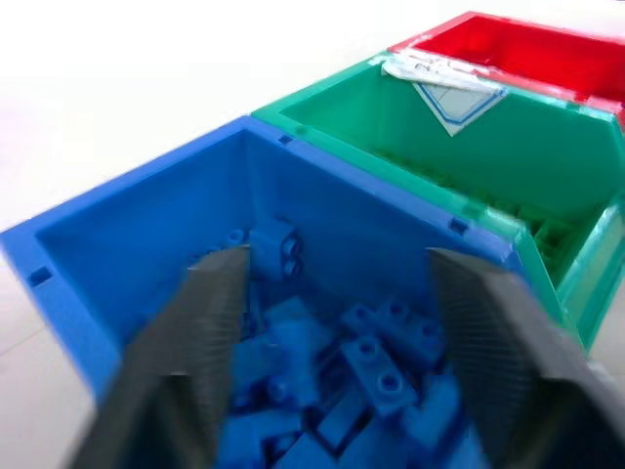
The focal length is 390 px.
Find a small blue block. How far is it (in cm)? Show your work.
Pixel: (339, 420)
Edge pixels: (324, 439), (361, 394)
Span in the image = sqrt((361 - 324)^2 + (439 - 394)^2) = 58 px
Physical span ≈ 2.2 cm
Distance = focal length * physical span / span in the image = 390 * 2.2 / 58 = 14.8 cm
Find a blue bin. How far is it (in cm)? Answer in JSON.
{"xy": [266, 176], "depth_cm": 20.3}
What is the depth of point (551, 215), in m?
0.26
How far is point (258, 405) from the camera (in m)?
0.15
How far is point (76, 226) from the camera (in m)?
0.15
